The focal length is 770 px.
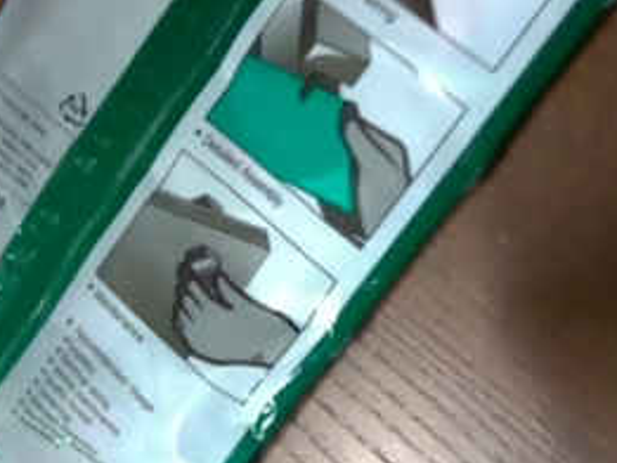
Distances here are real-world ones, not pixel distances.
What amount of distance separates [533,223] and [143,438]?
10.6 cm

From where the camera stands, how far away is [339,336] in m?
0.17

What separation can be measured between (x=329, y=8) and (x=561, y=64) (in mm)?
53

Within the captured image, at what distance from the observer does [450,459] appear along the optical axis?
0.17 meters

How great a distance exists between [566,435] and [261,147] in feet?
0.31

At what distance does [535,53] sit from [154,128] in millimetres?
92

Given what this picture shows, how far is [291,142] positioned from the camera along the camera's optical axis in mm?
179

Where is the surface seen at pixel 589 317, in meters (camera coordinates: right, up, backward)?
(0.061, -0.019, -0.160)

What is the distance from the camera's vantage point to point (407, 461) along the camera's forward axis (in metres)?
0.17

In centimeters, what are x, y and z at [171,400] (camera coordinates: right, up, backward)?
(-3.2, -4.1, -18.4)

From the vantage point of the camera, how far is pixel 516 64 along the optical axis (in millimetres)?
160

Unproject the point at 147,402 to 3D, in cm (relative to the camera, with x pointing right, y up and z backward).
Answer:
(-3.8, -4.2, -18.7)

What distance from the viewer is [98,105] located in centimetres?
19.9

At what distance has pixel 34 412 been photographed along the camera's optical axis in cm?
20.0

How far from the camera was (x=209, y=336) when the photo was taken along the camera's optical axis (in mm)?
183

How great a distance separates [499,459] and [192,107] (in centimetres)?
11.0

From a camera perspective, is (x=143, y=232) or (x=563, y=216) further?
(x=143, y=232)

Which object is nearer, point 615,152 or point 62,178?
point 615,152

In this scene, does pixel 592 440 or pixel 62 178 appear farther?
pixel 62 178

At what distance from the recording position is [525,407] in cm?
16.4
